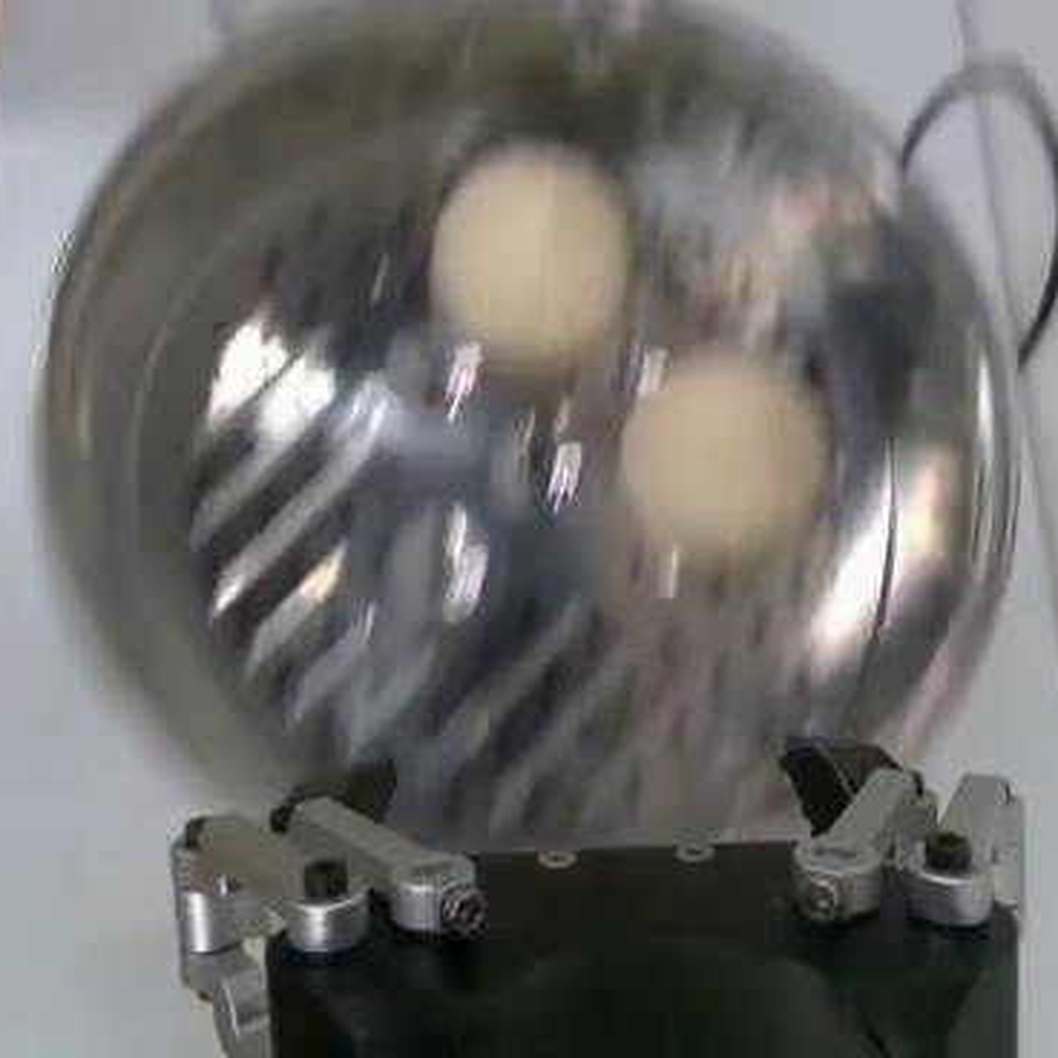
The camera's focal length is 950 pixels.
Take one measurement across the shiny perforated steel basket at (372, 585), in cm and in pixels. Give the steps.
True size ≈ 30.1 cm
Edge pixels: (41, 422), (1007, 422)
Size in the image = 1007 - 41 = 966 px
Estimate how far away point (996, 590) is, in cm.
30.2
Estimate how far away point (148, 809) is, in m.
0.444
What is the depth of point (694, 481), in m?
0.325
